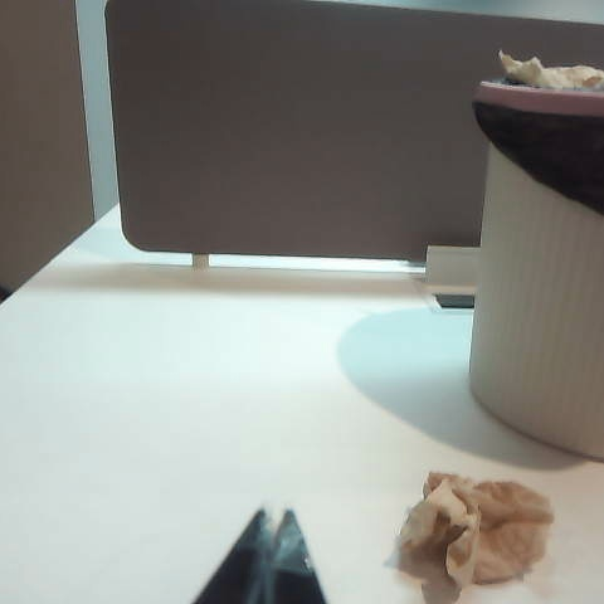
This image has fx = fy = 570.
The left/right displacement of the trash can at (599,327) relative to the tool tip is 19.2 cm to the right.
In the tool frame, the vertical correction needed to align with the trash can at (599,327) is 12.8 cm down.
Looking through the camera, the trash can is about 39.8 cm away.
